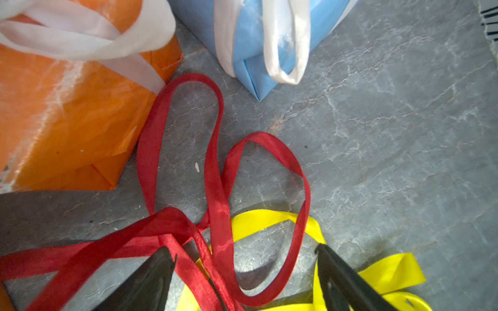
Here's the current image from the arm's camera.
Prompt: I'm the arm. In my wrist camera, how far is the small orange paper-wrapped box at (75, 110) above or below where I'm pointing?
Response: up by 6.6 centimeters

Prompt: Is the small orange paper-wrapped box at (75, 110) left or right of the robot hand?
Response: left

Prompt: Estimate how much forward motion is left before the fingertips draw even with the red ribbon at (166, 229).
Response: approximately 4.8 centimeters

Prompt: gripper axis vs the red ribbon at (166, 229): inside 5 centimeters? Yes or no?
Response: no

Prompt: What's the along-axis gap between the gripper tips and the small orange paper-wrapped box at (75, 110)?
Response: approximately 3.2 centimeters

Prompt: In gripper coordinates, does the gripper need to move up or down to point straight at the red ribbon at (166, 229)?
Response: down

